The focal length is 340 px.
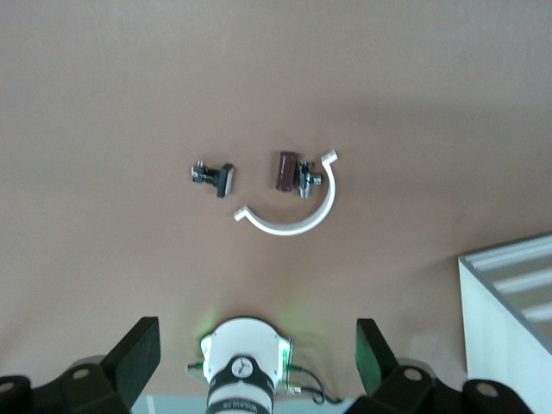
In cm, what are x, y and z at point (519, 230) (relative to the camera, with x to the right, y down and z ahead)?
(44.9, 3.7, 61.7)

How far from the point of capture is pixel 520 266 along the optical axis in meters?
0.620

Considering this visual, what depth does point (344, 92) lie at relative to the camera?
0.503 meters

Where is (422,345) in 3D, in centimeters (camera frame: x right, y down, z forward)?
(31.9, 30.0, 73.8)

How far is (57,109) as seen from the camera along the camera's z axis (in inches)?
19.85

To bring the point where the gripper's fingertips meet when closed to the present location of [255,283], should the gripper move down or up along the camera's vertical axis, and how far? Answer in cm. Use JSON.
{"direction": "down", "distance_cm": 8.0}

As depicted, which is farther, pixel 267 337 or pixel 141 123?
pixel 267 337

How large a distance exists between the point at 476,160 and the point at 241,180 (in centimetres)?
39.5

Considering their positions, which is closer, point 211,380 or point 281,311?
point 211,380

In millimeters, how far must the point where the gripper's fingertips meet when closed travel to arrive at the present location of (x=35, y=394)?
90

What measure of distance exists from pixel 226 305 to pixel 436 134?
1.636 feet

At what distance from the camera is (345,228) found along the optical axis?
60.5 cm

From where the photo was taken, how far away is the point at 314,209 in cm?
58.6

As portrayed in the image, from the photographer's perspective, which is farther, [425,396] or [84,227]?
[84,227]

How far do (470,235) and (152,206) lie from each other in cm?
57.9

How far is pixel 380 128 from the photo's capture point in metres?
0.528

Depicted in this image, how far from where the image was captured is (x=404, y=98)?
50.8 cm

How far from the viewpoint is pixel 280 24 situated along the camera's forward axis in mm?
462

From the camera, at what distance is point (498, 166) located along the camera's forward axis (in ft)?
1.836

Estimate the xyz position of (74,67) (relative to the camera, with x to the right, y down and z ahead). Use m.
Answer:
(-0.295, -0.207, 0.479)

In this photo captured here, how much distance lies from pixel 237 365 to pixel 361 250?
31.1 cm

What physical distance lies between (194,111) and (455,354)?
0.754 metres

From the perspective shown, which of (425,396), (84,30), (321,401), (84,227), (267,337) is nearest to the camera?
(425,396)

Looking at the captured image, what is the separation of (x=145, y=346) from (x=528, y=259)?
707 mm

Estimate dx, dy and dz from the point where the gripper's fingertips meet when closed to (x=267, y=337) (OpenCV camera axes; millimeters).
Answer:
(-12, 198, 519)

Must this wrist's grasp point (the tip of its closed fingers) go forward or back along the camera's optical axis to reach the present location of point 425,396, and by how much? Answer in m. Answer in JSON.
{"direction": "back", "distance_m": 0.069}

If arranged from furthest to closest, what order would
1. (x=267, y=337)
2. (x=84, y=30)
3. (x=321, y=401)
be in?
(x=321, y=401)
(x=267, y=337)
(x=84, y=30)
